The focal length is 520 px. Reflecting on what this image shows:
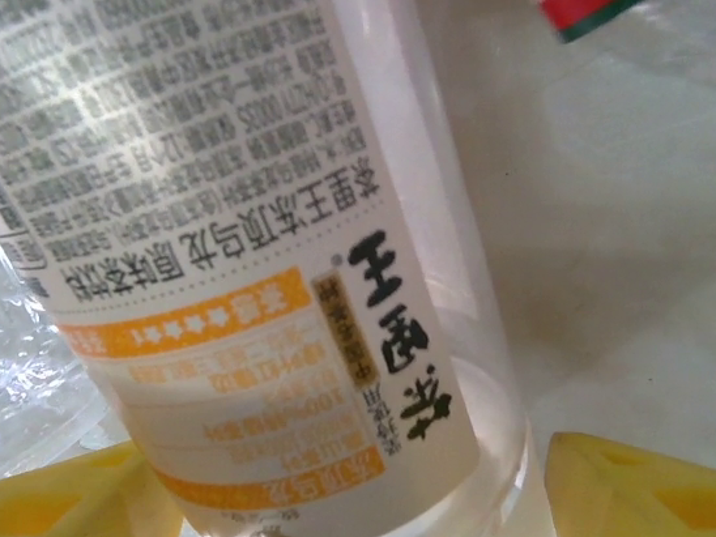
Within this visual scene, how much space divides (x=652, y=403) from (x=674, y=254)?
0.113 ft

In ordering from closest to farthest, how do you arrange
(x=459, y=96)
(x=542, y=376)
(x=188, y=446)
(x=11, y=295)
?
(x=188, y=446) < (x=459, y=96) < (x=542, y=376) < (x=11, y=295)

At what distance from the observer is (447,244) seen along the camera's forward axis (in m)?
0.097

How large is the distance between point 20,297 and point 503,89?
0.426ft

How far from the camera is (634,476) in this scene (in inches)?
2.85

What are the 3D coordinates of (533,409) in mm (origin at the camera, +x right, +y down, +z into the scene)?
(39, 31, 114)

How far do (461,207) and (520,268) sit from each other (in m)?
0.017

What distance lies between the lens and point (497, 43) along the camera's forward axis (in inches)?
3.28

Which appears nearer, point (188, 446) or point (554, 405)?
point (188, 446)

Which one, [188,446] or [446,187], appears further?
[446,187]

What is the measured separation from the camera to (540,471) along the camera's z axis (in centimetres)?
11.9

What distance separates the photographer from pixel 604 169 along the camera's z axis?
0.289 ft

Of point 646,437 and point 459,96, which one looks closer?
point 459,96

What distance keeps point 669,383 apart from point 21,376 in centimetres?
16.9

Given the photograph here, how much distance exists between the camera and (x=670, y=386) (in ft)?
0.340

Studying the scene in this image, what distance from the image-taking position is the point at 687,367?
3.98 inches

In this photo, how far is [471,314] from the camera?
103 millimetres

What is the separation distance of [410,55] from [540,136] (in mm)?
26

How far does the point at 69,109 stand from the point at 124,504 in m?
0.053

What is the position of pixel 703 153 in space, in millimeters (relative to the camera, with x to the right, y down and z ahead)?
(57, -19, 83)

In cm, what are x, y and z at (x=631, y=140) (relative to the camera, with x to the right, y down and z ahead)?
(4.6, -2.2, 8.5)

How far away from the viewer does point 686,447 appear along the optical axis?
109 mm

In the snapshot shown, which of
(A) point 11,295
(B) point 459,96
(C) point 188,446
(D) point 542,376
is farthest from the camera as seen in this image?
(A) point 11,295
